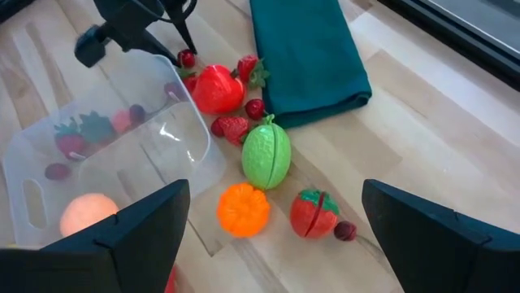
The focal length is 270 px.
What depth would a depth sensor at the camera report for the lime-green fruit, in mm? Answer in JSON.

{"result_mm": 257}

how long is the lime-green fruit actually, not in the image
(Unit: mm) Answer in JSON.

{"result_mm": 78}

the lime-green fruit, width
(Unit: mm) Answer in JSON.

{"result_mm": 48}

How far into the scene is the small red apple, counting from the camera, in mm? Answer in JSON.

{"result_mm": 234}

